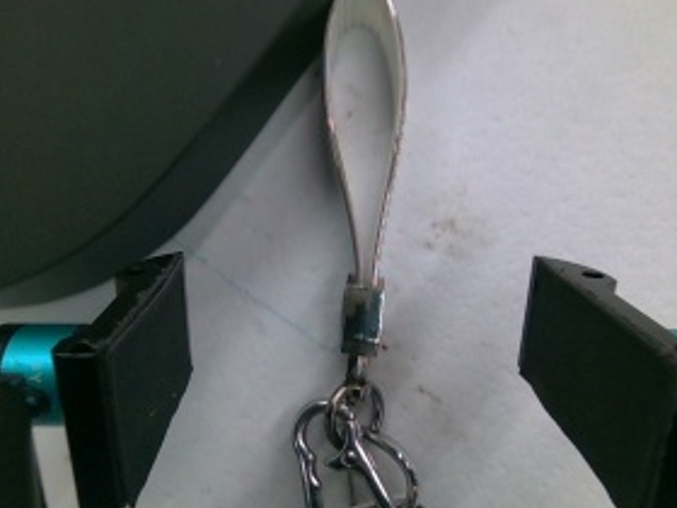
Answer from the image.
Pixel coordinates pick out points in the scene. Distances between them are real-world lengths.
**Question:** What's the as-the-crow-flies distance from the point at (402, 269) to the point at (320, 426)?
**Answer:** I'd say 1.8 inches.

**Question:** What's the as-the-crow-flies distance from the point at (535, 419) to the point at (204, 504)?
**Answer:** I'd say 3.3 inches.

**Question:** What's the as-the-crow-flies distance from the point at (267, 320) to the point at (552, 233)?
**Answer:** I'd say 3.0 inches.

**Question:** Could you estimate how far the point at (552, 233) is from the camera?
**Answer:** 5.4 inches.

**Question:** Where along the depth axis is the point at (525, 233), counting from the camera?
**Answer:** 5.4 inches, roughly.

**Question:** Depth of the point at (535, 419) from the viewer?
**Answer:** 5.1 inches, roughly.

